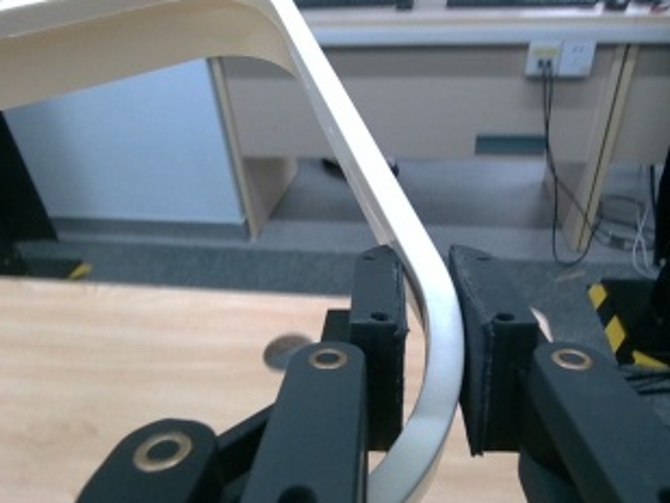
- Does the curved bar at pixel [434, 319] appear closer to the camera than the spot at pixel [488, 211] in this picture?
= Yes.
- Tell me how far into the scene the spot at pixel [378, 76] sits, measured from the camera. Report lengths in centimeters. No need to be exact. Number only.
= 134
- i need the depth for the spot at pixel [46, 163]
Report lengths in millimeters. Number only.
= 1746
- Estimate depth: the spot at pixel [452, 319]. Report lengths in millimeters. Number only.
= 87
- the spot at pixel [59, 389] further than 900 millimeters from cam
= No.
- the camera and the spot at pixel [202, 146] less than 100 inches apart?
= Yes.
